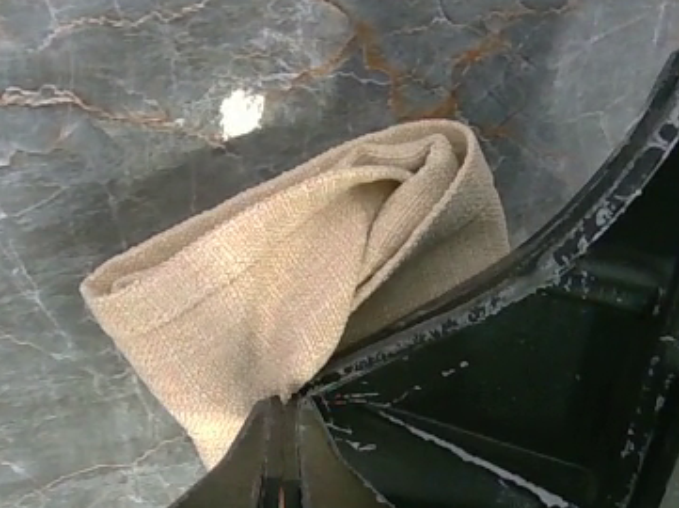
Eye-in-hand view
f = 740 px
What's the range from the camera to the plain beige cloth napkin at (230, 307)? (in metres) 0.145
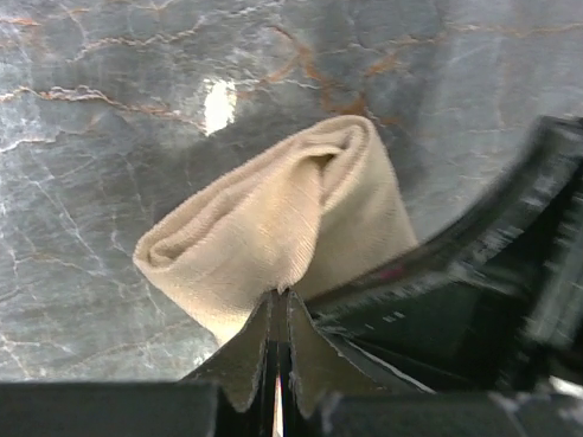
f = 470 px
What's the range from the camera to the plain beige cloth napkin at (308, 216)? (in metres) 0.143
